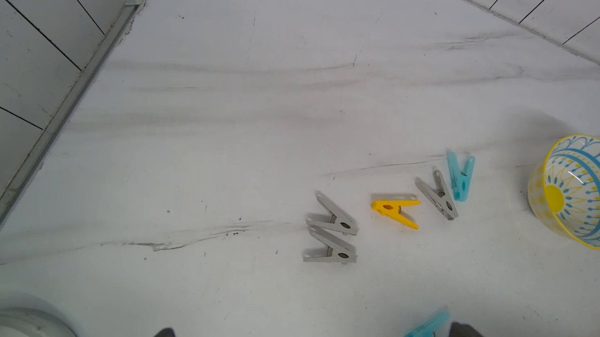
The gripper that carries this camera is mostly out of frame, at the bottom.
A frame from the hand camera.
1. Estimate how far from the lens the bowl at (582, 194) is. Use inches.
Approximately 13.4in.
2. How far is the bowl at (582, 194) displaced sideways from the gripper fingers? Use inches.
Right 13.5in.
